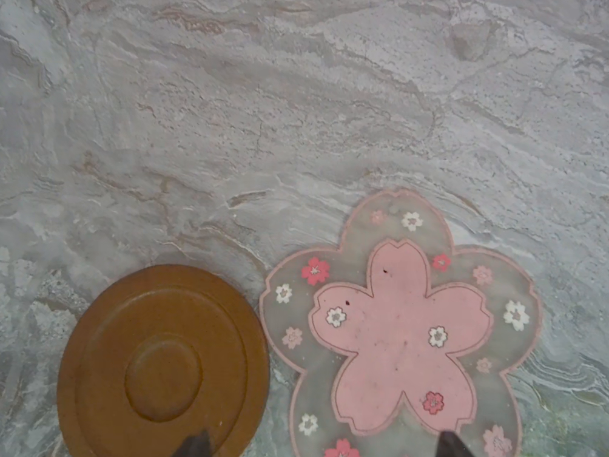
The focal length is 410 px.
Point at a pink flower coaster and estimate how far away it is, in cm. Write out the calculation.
Location: (399, 342)
Opposite edges: (276, 351), (539, 324)
Span in the image = √((539 − 276)² + (351 − 324)²) = 264 px
True span ≈ 14.7 cm
Distance = focal length × true span ÷ span in the image = 410 × 14.7 ÷ 264 = 22.8 cm
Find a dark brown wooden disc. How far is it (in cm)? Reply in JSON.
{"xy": [163, 379], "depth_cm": 21.6}
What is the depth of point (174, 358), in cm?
21.9
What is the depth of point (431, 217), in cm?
24.3
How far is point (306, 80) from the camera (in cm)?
27.0
